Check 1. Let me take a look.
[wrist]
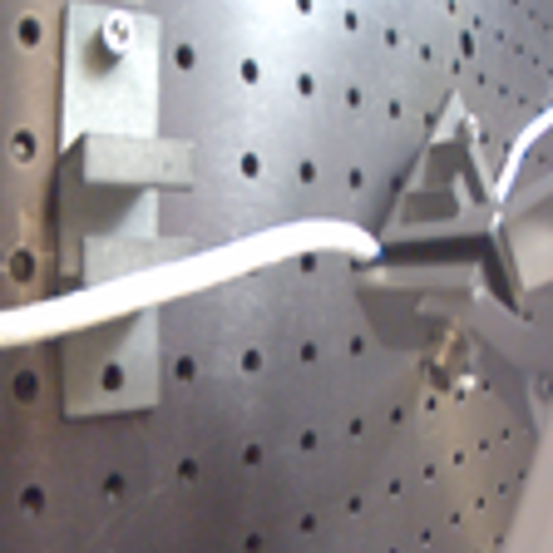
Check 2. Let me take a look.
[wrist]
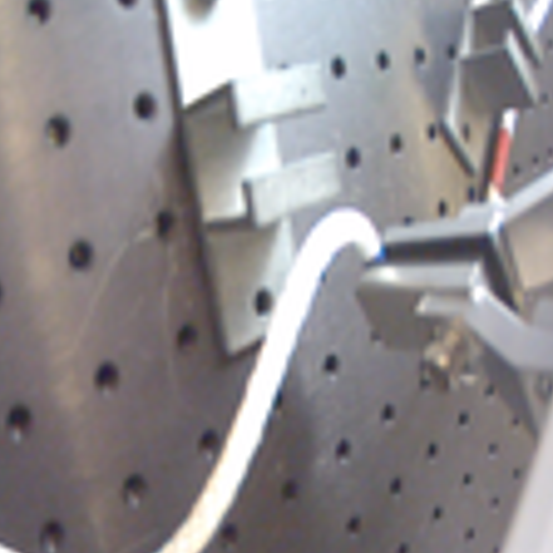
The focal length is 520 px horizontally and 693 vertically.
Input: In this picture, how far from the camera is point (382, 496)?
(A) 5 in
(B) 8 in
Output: (B)
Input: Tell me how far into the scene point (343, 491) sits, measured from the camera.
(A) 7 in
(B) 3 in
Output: (A)
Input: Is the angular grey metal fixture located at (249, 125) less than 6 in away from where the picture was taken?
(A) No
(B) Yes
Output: (B)
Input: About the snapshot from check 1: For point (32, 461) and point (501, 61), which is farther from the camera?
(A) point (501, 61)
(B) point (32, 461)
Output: (A)
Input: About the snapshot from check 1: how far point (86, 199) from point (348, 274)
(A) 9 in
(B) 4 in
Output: (B)
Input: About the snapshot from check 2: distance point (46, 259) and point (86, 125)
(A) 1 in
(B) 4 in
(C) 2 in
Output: (A)
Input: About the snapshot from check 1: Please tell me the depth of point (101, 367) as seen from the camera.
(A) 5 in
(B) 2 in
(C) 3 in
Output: (A)
